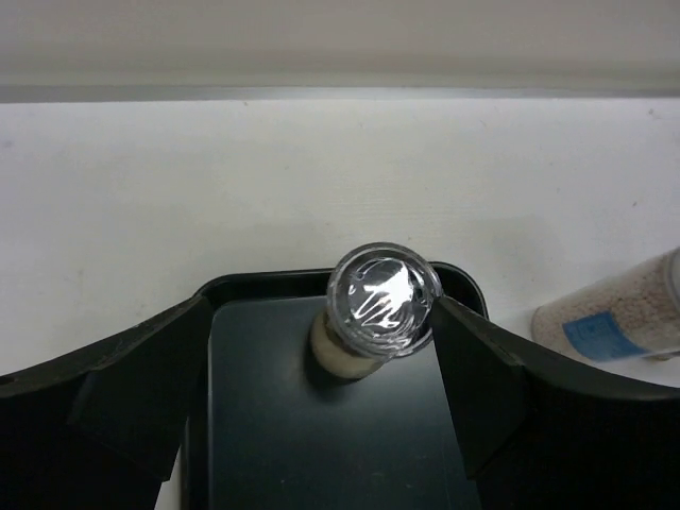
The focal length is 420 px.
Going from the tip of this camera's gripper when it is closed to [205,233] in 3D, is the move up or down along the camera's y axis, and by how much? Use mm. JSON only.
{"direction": "up", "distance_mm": 41}

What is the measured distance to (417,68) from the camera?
0.45 m

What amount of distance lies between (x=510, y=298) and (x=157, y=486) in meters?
0.34

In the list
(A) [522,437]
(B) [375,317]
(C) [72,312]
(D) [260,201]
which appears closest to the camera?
(A) [522,437]

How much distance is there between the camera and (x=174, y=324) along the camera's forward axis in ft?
0.38

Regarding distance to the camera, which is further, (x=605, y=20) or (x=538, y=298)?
(x=605, y=20)

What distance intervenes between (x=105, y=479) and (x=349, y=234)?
30.6cm

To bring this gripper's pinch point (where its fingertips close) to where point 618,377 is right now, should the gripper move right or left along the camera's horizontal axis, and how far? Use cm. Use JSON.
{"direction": "right", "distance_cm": 5.8}

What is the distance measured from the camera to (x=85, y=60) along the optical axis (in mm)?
387

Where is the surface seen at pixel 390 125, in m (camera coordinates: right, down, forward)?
(0.060, -0.139, 0.425)

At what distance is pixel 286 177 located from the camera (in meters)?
0.39

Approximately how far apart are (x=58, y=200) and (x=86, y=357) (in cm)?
32.6

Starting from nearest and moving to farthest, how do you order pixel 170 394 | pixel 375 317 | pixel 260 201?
pixel 170 394 → pixel 375 317 → pixel 260 201

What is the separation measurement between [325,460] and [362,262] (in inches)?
6.73

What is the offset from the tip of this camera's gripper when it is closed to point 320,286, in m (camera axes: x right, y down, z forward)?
(-0.005, 0.004, 0.192)

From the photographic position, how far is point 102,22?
35.3 centimetres

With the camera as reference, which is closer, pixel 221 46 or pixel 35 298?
pixel 35 298

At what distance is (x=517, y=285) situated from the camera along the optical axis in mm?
378

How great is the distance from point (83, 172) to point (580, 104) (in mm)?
526

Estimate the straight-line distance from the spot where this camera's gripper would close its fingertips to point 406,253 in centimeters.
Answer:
9.2

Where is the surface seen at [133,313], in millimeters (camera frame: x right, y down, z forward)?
(-157, 42, 326)

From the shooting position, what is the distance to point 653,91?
1.621 feet

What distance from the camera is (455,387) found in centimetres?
11.9

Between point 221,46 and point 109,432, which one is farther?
point 221,46

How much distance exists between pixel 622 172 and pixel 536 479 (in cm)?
48.3

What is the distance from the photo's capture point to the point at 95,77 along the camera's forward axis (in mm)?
403

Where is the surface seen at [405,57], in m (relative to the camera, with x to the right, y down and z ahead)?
(0.076, -0.211, 0.428)
